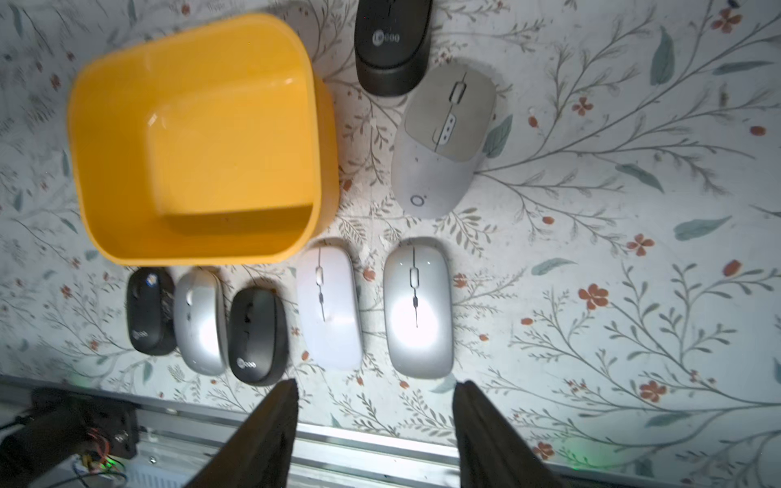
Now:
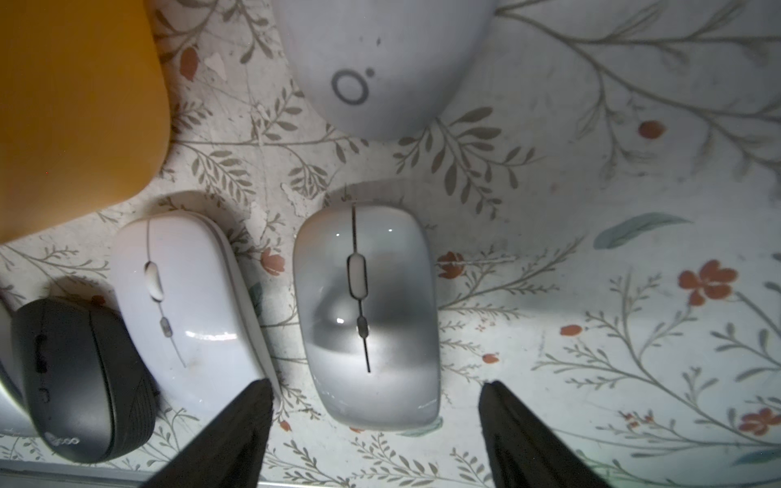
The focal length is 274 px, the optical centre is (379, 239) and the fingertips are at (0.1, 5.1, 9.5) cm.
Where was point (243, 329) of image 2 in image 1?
[354, 307]
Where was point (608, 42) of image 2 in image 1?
[523, 185]
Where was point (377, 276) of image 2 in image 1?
[423, 282]
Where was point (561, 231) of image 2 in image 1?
[514, 265]
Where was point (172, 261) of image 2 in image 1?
[328, 268]
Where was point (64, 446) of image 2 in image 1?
[246, 368]
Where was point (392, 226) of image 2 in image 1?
[431, 256]
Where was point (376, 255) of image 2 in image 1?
[423, 270]
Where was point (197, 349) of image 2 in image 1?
[332, 312]
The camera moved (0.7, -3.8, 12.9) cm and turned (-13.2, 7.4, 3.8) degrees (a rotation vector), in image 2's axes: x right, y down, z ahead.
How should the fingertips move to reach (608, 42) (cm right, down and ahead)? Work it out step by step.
In image 1: (523, 185)
Lens distortion: small
Without the rotation = (523, 185) rotated by (13.2, -7.4, -3.8) degrees = (484, 112)
Shift in x = 484 − 608 = -124 px
Pixels from centre = 484 − 379 = 105 px
Depth = (focal length × move right − pixels from centre × move ahead) / shift = (274 × 0.7 − 105 × 12.9) / (-124) = (191.8 − 1354.5) / (-124) = -1162.7 / (-124) = 9.4 cm
Right of the camera ≈ 7.9 cm
Down from the camera ≈ -6.3 cm
From the fingertips = (right, down, depth) − fingertips = (7.9, -6.3, 9.4) − (0.1, 5.1, 9.5) = (7.8, -11.4, -0.1) cm
Between the fingers? no
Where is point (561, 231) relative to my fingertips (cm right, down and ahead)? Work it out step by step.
In image 1: (514, 265)
Lens distortion: small
Without the rotation = (514, 265) rotated by (13.2, -7.4, -3.8) degrees = (473, 194)
Shift in x = 473 − 561 = -88 px
Pixels from centre = 473 − 379 = 94 px
Depth = (focal length × move right − pixels from centre × move ahead) / shift = (274 × 0.7 − 94 × 12.9) / (-88) = (191.8 − 1212.6) / (-88) = -1020.8 / (-88) = 11.6 cm
Right of the camera = (x − centre x) × depth / focal length = (561 − 379) × 11.6 / 274 = 7.7 cm
Down from the camera = (y − centre y) × depth / focal length = (231 − 239) × 11.6 / 274 = -0.3 cm
From the fingertips = (right, down, depth) − fingertips = (7.7, -0.3, 11.6) − (0.1, 5.1, 9.5) = (7.6, -5.4, 2.1) cm
Between the fingers? no
